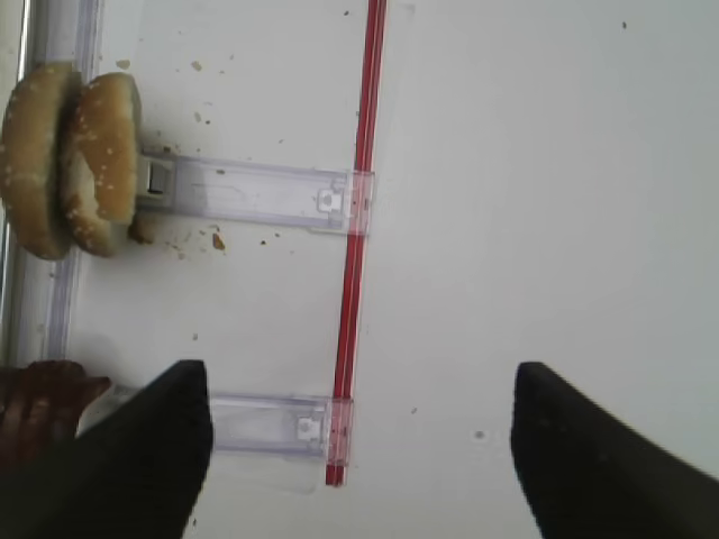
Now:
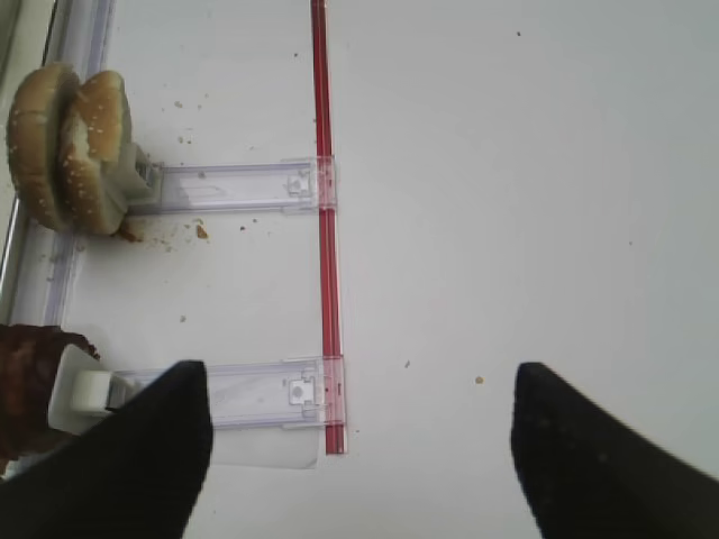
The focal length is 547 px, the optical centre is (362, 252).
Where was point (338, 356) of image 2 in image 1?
[348, 400]
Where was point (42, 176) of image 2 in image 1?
[44, 237]
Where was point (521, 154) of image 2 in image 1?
[583, 194]
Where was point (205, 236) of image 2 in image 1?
[221, 246]
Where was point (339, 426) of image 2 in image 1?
[340, 463]
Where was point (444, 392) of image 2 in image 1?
[442, 443]
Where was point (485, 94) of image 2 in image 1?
[563, 107]
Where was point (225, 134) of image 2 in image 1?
[251, 116]
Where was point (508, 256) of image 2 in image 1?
[537, 314]
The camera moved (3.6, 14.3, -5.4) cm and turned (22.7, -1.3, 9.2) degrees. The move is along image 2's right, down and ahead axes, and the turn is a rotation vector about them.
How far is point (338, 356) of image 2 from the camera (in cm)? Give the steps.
Same point in image 1: (348, 400)
Lens distortion: small
With the camera's turn undone = (348, 400) rotated by (-22.7, 1.3, -9.2) degrees = (408, 675)
Shift in y = 675 - 356 = 319 px
Pixels from centre = 675 - 252 = 423 px
Depth = (focal length * move down - pixels from centre * move ahead) / shift = (547 * 14.3 - 423 * (-5.4)) / 319 = (7822.1 - (-2284.2)) / 319 = 10106.3 / 319 = 31.7 cm
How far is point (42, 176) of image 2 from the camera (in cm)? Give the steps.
Same point in image 1: (44, 237)
Lens distortion: small
With the camera's turn undone = (44, 237) rotated by (-22.7, 1.3, -9.2) degrees = (53, 518)
Shift in y = 518 - 176 = 342 px
Pixels from centre = 518 - 252 = 266 px
Depth = (focal length * move down - pixels from centre * move ahead) / shift = (547 * 14.3 - 266 * (-5.4)) / 342 = (7822.1 - (-1436.4)) / 342 = 9258.5 / 342 = 27.1 cm
